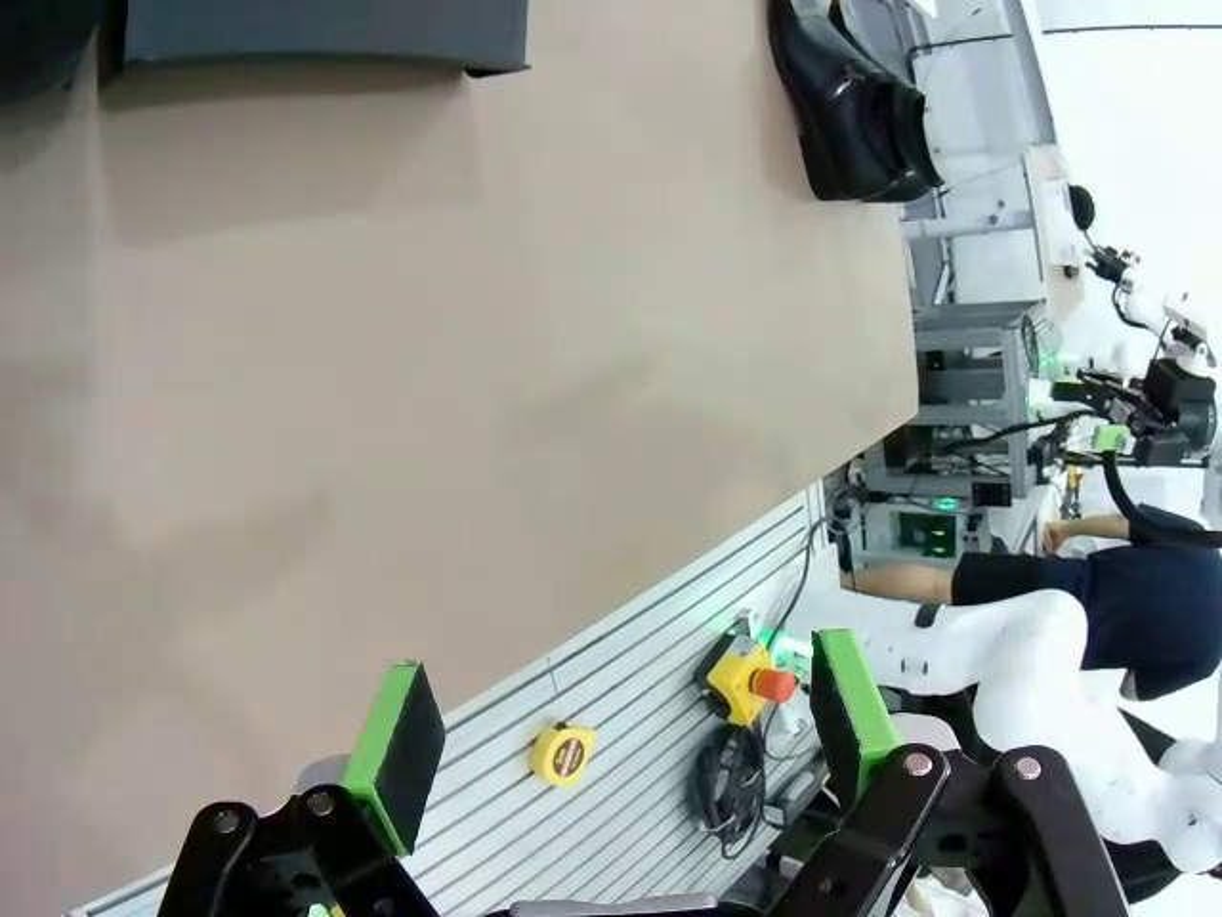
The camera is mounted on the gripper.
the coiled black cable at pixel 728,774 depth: 81.8 cm
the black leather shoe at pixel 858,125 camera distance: 60.7 cm
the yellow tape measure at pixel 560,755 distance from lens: 62.2 cm
